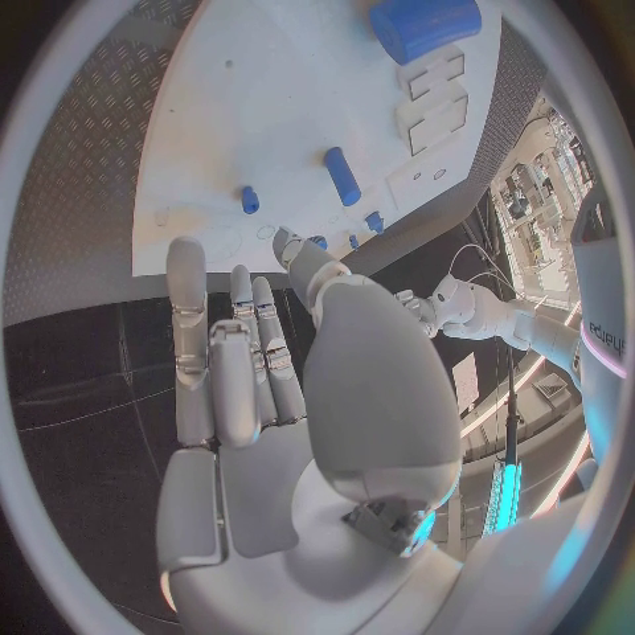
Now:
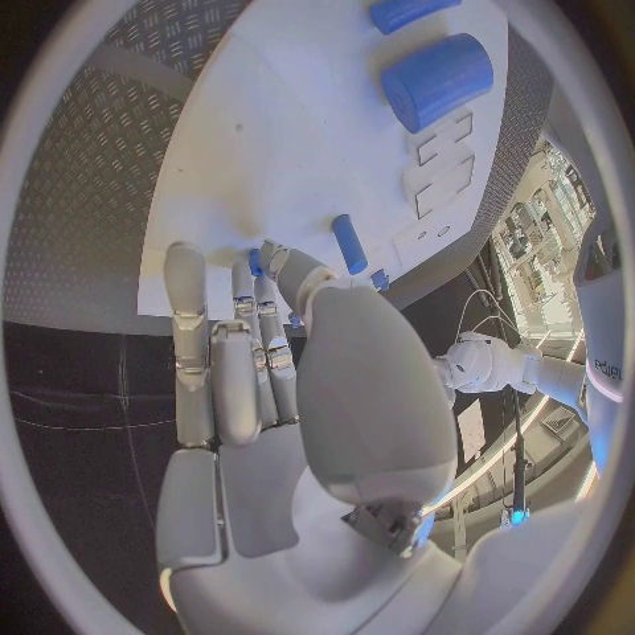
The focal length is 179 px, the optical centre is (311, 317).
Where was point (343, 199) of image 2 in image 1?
[334, 133]
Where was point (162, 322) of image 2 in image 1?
[158, 281]
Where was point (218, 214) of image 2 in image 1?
[210, 155]
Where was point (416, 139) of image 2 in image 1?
[406, 73]
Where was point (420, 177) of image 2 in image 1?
[412, 112]
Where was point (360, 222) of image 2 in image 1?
[353, 159]
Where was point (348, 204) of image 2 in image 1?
[340, 137]
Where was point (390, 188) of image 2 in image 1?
[383, 124]
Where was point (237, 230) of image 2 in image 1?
[229, 170]
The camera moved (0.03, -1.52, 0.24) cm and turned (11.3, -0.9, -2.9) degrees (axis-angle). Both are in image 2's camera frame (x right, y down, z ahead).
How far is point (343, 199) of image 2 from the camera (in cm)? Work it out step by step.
Match in image 1: (334, 133)
Lens distortion: too large to triangulate
Estimated depth ≈ 13.3 cm
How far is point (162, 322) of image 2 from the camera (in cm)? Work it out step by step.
Match in image 1: (158, 281)
Lens distortion: too large to triangulate
Estimated depth ≈ 18.1 cm
